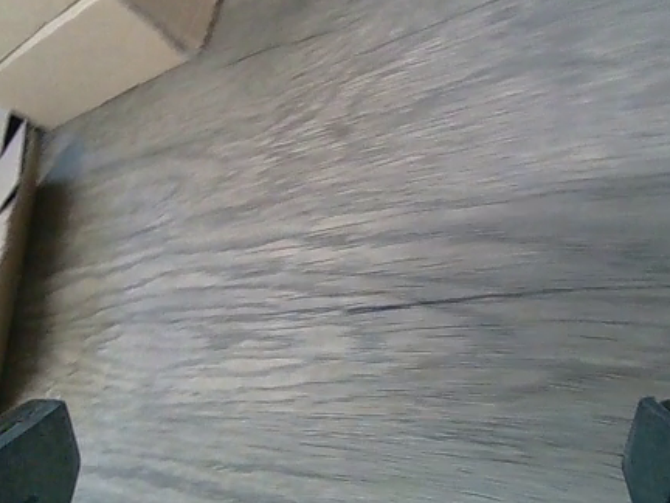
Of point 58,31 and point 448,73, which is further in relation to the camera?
point 58,31

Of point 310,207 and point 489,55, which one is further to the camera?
point 310,207

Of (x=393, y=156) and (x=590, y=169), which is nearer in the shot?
(x=590, y=169)

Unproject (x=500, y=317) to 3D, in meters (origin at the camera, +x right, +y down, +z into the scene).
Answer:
(0.047, 0.019, 0.173)

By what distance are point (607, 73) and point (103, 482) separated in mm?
254

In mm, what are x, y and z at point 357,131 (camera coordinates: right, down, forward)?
(9, -48, 238)

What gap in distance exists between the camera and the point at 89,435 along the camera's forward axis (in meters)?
0.286

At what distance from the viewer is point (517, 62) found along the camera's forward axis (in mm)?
198

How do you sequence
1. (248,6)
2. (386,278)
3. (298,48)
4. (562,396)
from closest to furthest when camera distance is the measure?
(562,396) → (386,278) → (298,48) → (248,6)

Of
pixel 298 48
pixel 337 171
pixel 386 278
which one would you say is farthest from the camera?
pixel 298 48

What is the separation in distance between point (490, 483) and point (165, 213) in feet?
0.698

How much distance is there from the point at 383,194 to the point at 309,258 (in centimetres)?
3.8

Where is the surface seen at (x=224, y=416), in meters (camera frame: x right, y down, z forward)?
(-0.042, 0.062, 0.233)

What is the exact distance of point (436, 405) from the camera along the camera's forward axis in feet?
0.580

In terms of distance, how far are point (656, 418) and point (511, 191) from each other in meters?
0.100

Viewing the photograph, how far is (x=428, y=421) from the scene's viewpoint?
177 millimetres

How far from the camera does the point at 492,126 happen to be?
0.196 meters

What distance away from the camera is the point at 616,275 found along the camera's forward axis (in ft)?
0.510

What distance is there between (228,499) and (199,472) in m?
0.020

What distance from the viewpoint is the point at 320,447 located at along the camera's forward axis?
19.9cm

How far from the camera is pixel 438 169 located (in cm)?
20.5

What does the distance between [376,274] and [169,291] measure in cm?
11.9

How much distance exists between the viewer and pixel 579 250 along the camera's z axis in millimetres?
164
